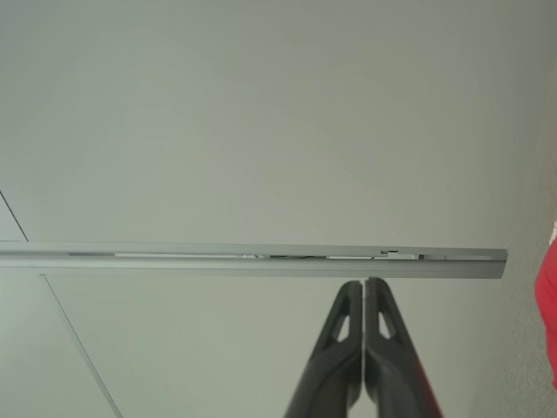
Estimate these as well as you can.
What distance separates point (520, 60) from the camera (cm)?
55 centimetres
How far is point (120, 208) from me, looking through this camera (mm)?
834 millimetres
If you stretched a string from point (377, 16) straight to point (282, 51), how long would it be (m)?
0.15 metres
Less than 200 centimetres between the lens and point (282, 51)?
Yep
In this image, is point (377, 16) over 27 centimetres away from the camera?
Yep
